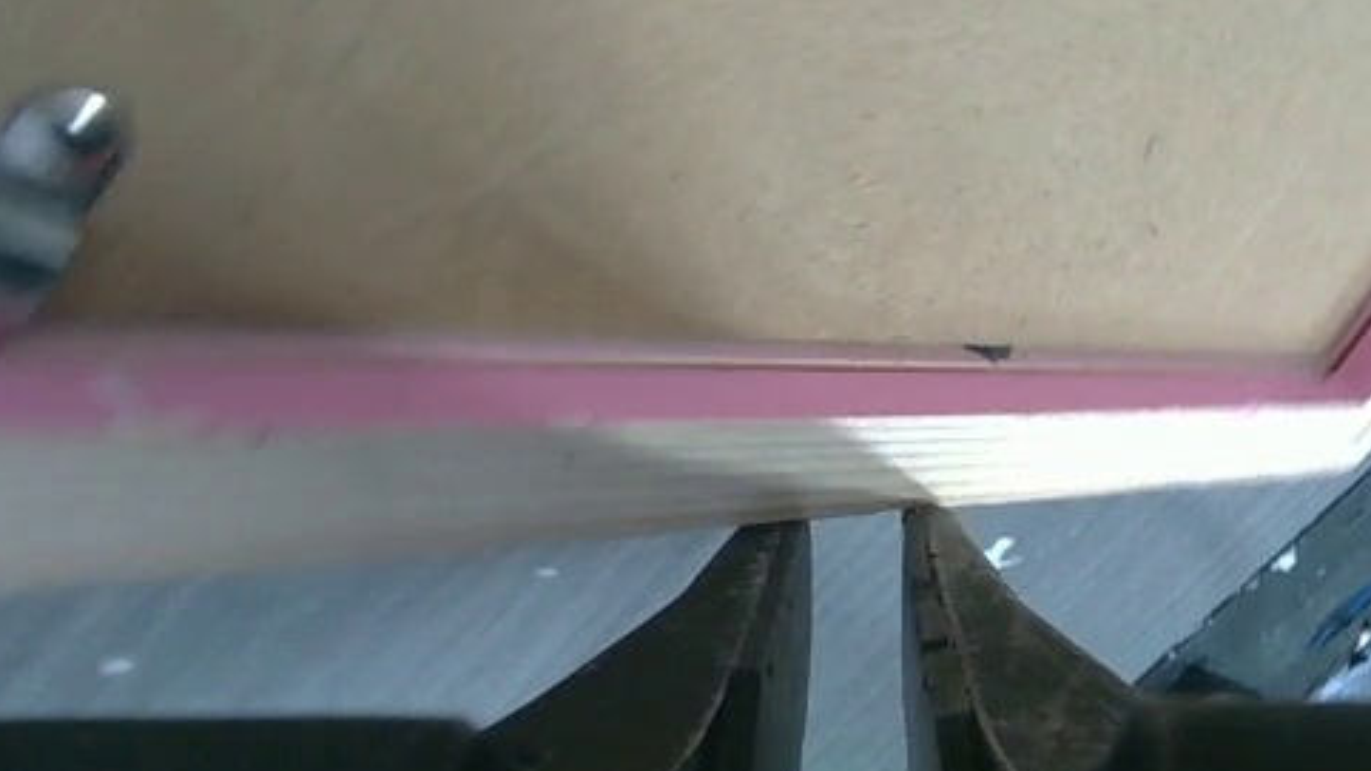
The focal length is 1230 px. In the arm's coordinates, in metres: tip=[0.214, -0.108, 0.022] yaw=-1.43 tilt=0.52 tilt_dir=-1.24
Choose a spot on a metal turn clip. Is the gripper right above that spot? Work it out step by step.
Metal turn clip: at (7, 217)
Where the gripper would land: (826, 482)
Error right in the picture ≈ -0.064 m
Error up in the picture ≈ 0.063 m
Picture right, in the arm's axes = (cos(yaw), sin(yaw)) = (cos(-1.43), sin(-1.43)) = (0.140, -0.990)
Picture up, in the arm's axes = (-sin(yaw), cos(yaw)) = (0.990, 0.140)
Move = error right * picture right + error up * picture up = -0.064 * (0.140, -0.990) + 0.063 * (0.990, 0.140) = (0.053, 0.072) m
New position = tip + move = (0.214, -0.108) + (0.053, 0.072) = (0.267, -0.036) m
Distance to move = sqrt(0.053^2 + 0.072^2) = 0.089 m
Lined up (within 0.02 m)? 0.089 >= 0.02, so no
